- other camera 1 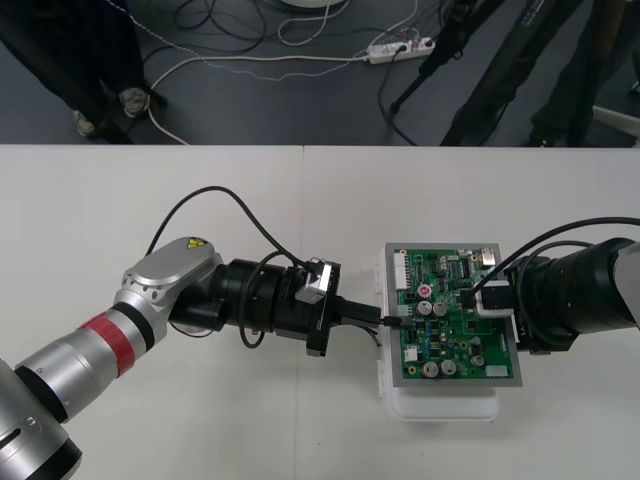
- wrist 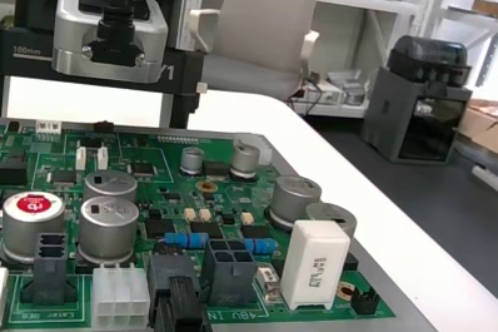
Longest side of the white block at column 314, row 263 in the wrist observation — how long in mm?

Estimated 26 millimeters.

